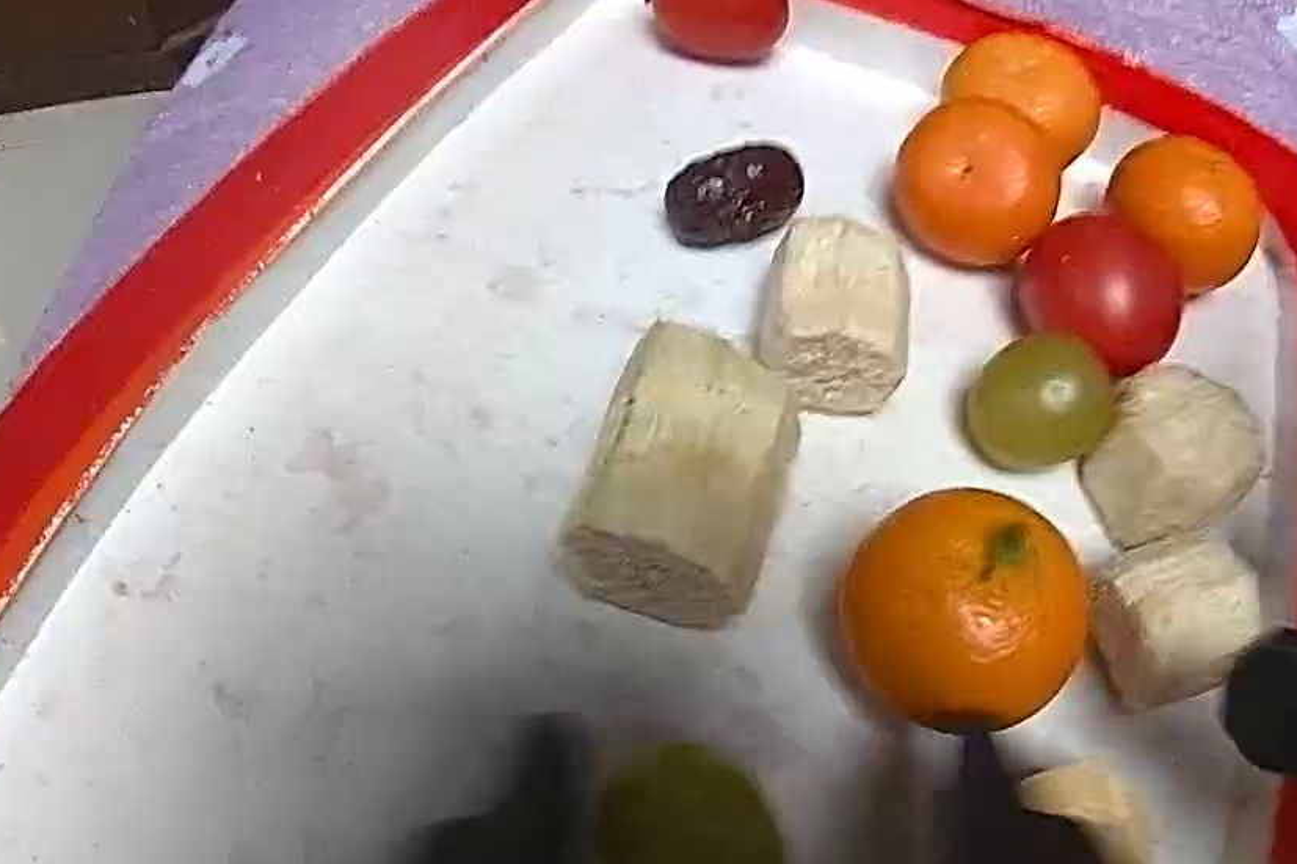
Input: If paint floods the photo upward from the bottom, does the pale cane chunk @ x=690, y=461 stay clear of it longer than the orange @ x=960, y=602?
Output: Yes.
Input: Cropping away the lower part of the picture bit by bit, which of the pale cane chunk or the red tomato @ x=1100, y=284 is the last to remain?
Output: The red tomato.
Input: Suppose each object is pasted where the other one was. Is the orange @ x=960, y=602 now to the right or left of the pale cane chunk?
Output: Left.
Input: When a scanner sweeps this picture from top to bottom, does it reach the orange @ x=960, y=602 earlier than the red tomato @ x=1100, y=284?
Output: No.
Input: If the orange @ x=960, y=602 is towed to the left on screen, is it being pulled toward the pale cane chunk?
Output: Yes.
Input: For the longest reach from an image edge to the tray @ x=237, y=610, should the arm enter from the right or left edge?
Output: Right.
